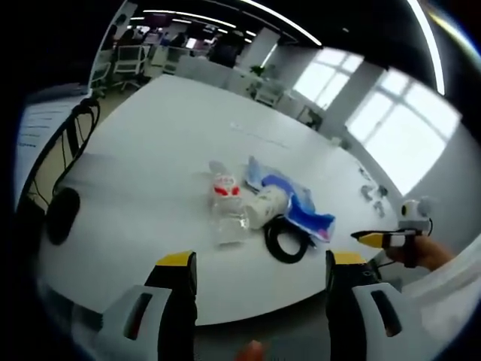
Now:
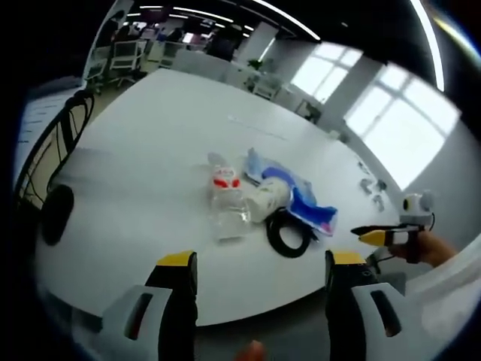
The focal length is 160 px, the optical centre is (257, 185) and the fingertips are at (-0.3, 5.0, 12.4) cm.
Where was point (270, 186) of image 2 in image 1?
[268, 194]
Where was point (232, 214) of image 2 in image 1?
[232, 220]
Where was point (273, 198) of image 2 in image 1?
[271, 206]
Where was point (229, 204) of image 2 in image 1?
[229, 211]
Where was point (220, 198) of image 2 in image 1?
[221, 205]
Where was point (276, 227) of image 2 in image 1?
[274, 234]
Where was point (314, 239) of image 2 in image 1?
[312, 245]
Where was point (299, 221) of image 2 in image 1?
[297, 228]
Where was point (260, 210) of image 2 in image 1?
[258, 217]
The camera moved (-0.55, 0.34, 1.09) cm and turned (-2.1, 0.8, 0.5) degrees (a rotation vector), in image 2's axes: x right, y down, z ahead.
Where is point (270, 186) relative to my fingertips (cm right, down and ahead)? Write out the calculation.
Match in image 1: (268, 194)
Lens distortion: small
Without the rotation = (268, 194) rotated by (2.1, -0.8, -0.5) degrees = (266, 188)
Shift in x = 266 - 270 = -4 px, too small to triangulate
Estimated depth ≈ 30.0 cm
Right of the camera = (x - centre x) × depth / focal length = (270 - 257) × 30.0 / 160 = 2.4 cm
Down from the camera = (y - centre y) × depth / focal length = (186 - 185) × 30.0 / 160 = 0.2 cm
Offset = (right, down, depth) - fingertips = (2.4, 0.2, 30.0) - (-0.3, 5.0, 12.4) = (2.7, -4.8, 17.6) cm
Between the fingers? no
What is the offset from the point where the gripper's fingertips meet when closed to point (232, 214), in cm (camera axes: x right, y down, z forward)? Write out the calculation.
Match in image 1: (232, 220)
Lens distortion: small
Without the rotation = (232, 220) rotated by (2.1, -0.8, -0.5) degrees = (230, 214)
Shift in x = 230 - 232 = -2 px, too small to triangulate
Estimated depth ≈ 28.8 cm
Right of the camera = (x - centre x) × depth / focal length = (232 - 257) × 28.8 / 160 = -4.5 cm
Down from the camera = (y - centre y) × depth / focal length = (214 - 185) × 28.8 / 160 = 5.2 cm
Offset = (right, down, depth) - fingertips = (-4.5, 5.2, 28.8) - (-0.3, 5.0, 12.4) = (-4.2, 0.2, 16.4) cm
Between the fingers? no
